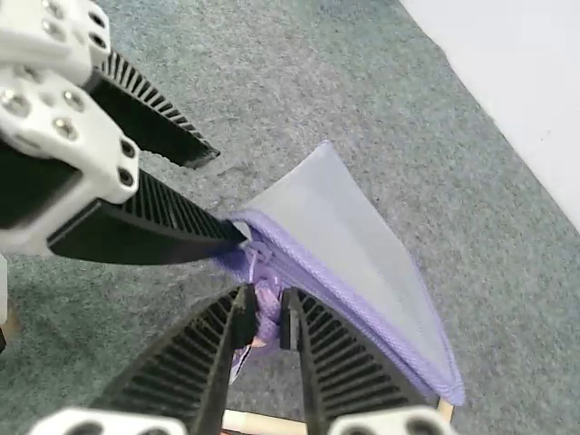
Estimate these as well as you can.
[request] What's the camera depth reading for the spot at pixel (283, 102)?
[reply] 39.3 centimetres
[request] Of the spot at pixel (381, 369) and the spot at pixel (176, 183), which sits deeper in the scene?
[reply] the spot at pixel (176, 183)
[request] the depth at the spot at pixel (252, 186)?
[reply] 34.2 centimetres
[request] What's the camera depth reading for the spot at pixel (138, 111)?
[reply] 14.3 centimetres
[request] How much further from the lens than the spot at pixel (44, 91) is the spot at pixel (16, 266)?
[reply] 16.7 centimetres
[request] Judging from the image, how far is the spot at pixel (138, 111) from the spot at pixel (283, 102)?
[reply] 26.4 centimetres
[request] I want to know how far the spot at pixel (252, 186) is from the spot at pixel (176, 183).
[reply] 6.1 centimetres
